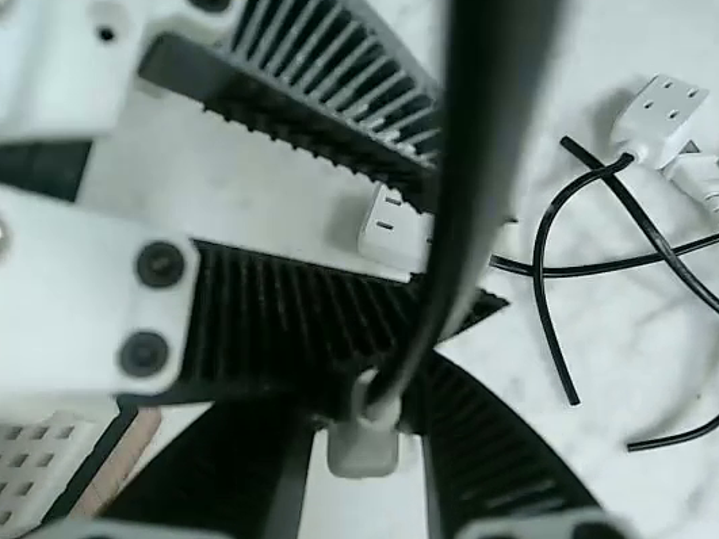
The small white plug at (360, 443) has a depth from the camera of 11.5 centimeters.
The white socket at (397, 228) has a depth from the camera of 25.7 centimeters.
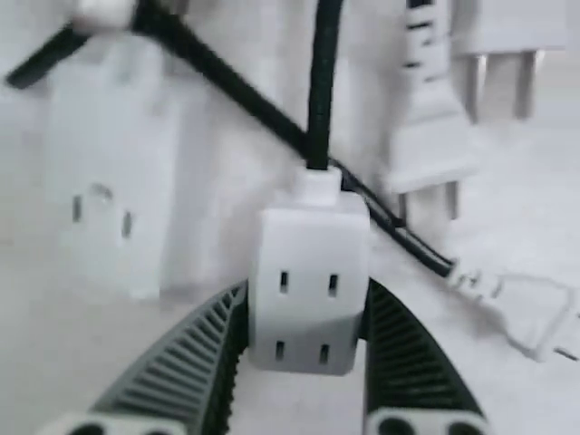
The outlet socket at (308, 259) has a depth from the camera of 9.7 centimeters.
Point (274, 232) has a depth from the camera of 9.5 centimeters.
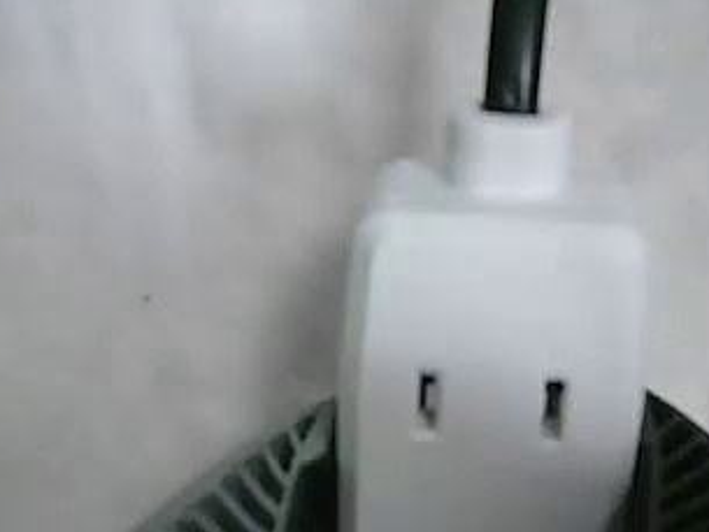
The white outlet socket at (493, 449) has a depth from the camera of 10.0 centimeters.
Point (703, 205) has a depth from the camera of 11.0 centimeters.
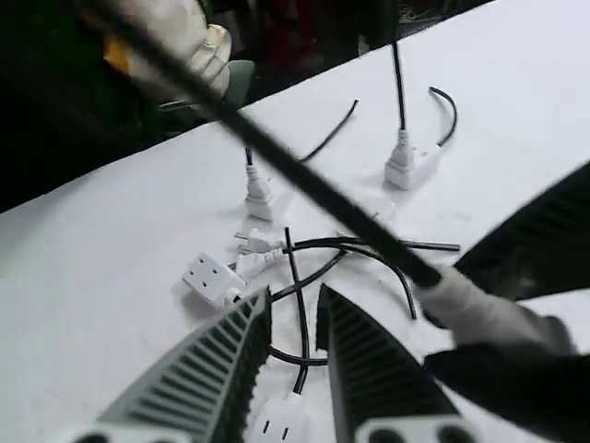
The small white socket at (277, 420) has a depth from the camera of 23.6 centimeters.
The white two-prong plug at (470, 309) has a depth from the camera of 7.2 centimeters.
